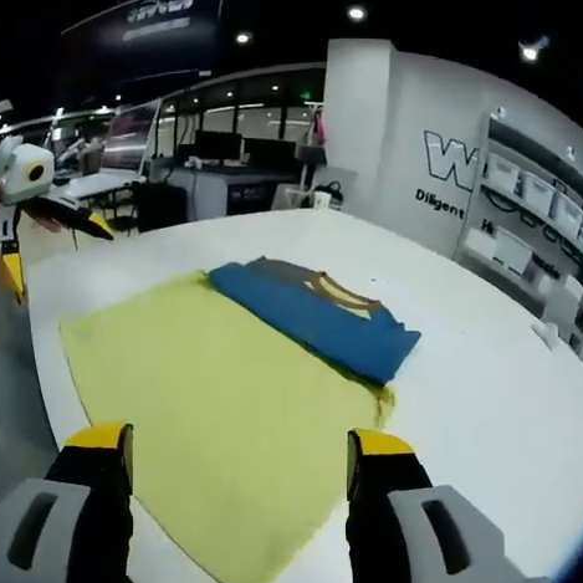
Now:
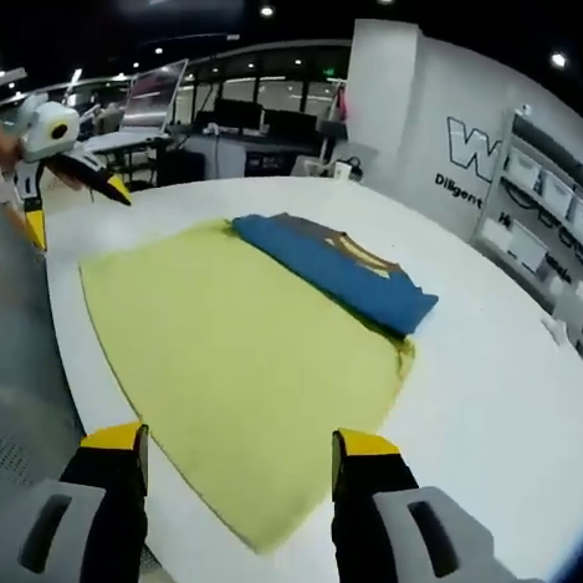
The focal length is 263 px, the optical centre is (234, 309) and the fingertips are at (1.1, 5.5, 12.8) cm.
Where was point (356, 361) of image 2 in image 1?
[333, 416]
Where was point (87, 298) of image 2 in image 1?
[69, 361]
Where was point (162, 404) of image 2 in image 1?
[143, 463]
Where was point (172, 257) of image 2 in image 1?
[149, 318]
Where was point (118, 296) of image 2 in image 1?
[98, 361]
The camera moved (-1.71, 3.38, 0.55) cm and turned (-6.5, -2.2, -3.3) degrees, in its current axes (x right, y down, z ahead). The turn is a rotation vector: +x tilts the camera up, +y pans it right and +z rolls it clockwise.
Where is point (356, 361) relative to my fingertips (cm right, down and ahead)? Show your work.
Match in image 1: (333, 416)
Lens distortion: too large to triangulate
Estimated depth ≈ 23.3 cm
Right of the camera ≈ 11.8 cm
Down from the camera ≈ 5.1 cm
From the fingertips = (right, down, depth) − fingertips = (11.8, 5.1, 23.3) − (1.1, 5.5, 12.8) = (10.7, -0.4, 10.5) cm
Between the fingers? no
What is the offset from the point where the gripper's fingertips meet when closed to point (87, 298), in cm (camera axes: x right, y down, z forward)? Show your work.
Match in image 1: (69, 361)
Lens distortion: too large to triangulate
Estimated depth ≈ 26.1 cm
Right of the camera ≈ -16.4 cm
Down from the camera ≈ -1.1 cm
From the fingertips = (right, down, depth) − fingertips = (-16.4, -1.1, 26.1) − (1.1, 5.5, 12.8) = (-17.5, -6.6, 13.3) cm
Between the fingers? no
